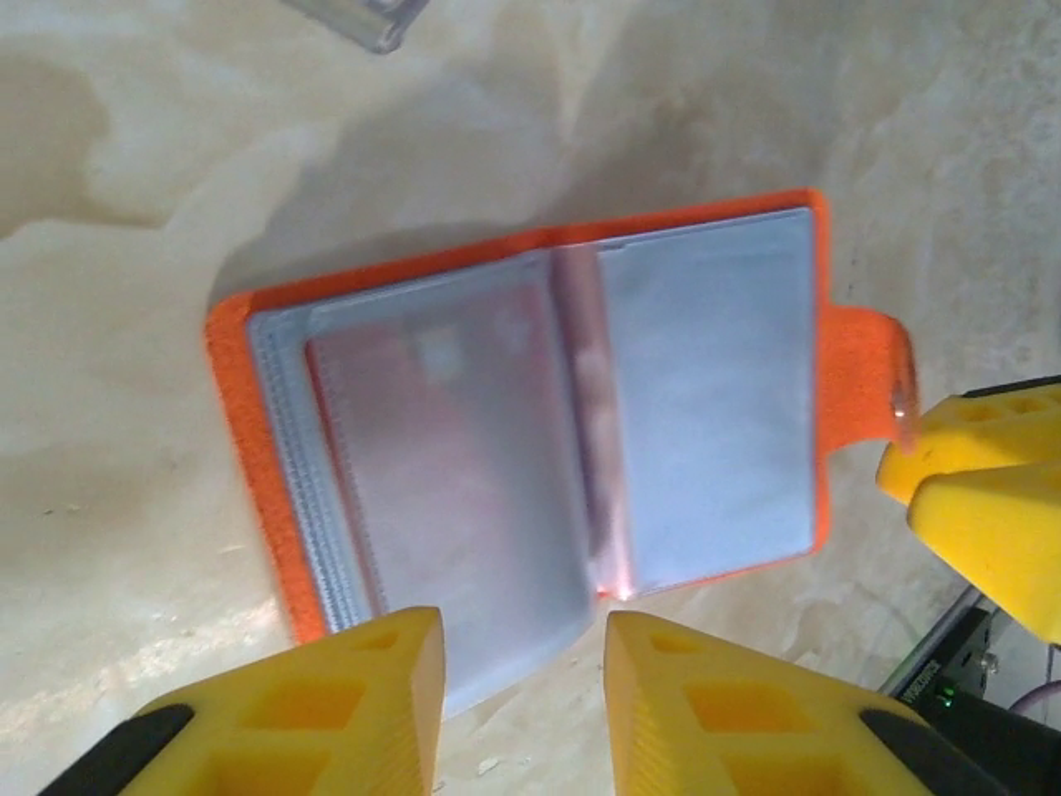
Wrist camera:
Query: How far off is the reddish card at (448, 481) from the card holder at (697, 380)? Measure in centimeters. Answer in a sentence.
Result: It's about 6.6 cm.
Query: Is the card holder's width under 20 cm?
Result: Yep.
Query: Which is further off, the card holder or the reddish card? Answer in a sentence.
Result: The card holder lies farther out.
